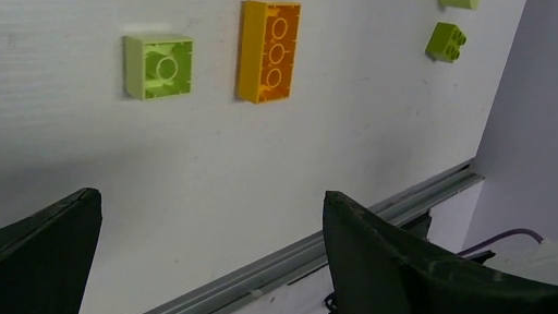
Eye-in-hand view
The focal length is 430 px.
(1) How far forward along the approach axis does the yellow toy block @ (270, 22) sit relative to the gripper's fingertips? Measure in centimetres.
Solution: About 15.0 cm.
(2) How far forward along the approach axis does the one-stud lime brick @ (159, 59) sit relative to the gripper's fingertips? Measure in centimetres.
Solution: About 9.8 cm.
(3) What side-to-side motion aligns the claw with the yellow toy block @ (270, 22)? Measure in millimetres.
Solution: 33 mm right.
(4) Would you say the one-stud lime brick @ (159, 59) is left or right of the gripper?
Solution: Left.
